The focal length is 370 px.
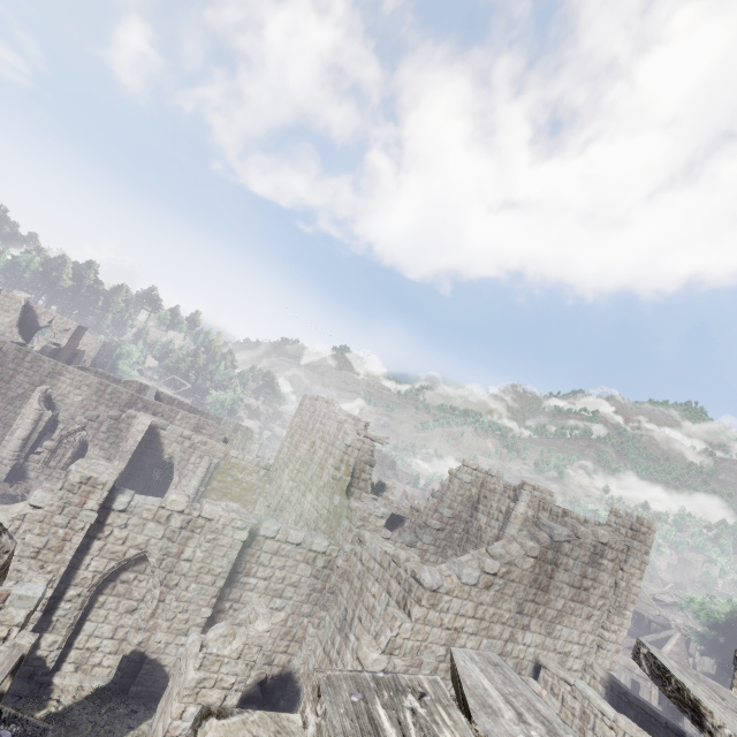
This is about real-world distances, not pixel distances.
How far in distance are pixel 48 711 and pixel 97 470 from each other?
6.49m

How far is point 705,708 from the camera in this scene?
207 centimetres

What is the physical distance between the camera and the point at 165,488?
28578mm

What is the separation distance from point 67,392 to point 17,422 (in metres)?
4.49

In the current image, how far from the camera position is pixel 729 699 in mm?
2354

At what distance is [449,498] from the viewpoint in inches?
920

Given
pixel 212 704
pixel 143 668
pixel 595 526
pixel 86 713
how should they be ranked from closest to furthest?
1. pixel 212 704
2. pixel 86 713
3. pixel 143 668
4. pixel 595 526

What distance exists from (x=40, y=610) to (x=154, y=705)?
4.70m

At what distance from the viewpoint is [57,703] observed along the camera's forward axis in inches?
416

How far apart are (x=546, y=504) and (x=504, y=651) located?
8.47 meters

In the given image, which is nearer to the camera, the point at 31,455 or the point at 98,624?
the point at 98,624

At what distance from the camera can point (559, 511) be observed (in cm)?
1841

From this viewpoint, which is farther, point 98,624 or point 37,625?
point 98,624

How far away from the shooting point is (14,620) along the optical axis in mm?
6727

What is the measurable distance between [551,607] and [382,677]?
51.5 feet

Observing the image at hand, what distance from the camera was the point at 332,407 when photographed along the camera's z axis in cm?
2442

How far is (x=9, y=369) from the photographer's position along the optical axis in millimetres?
24281

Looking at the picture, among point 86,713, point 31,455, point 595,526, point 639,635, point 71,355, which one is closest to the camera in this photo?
point 86,713

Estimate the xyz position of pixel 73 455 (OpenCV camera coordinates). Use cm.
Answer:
(-2074, 610, 2588)

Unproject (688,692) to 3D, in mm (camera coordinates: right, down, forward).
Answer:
(1927, 1955, 2223)

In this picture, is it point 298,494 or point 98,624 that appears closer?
point 98,624

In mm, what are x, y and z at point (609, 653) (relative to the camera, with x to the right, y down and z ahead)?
(9457, 11173, 14445)

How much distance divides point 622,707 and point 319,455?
16.6 meters
